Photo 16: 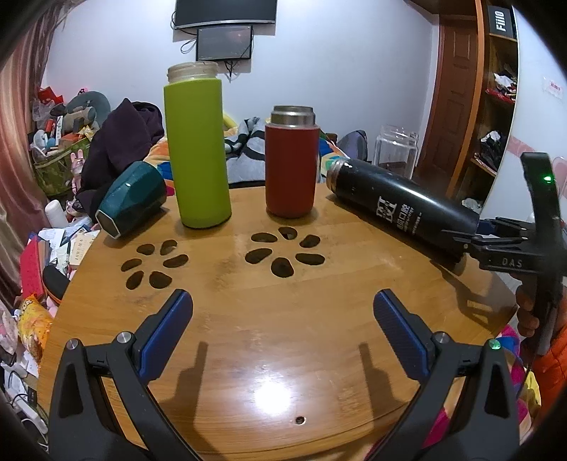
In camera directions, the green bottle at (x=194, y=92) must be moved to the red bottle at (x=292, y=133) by 3.5 inches right, 1.2 inches down and 1.7 inches forward.
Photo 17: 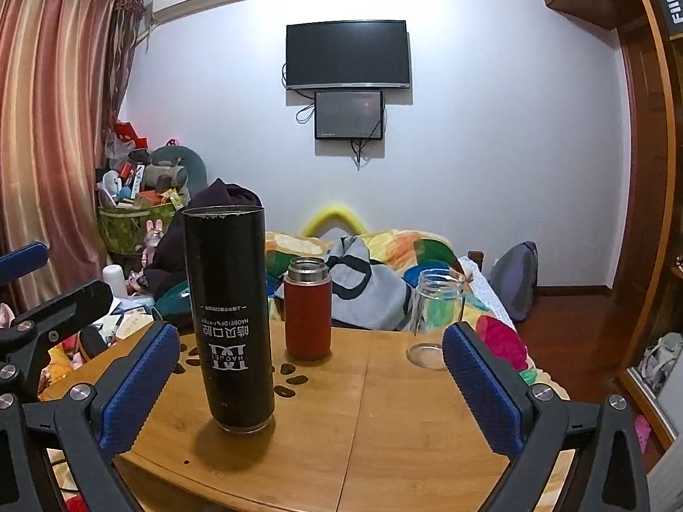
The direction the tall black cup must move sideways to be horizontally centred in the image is right.
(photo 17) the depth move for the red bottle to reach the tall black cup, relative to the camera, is closer
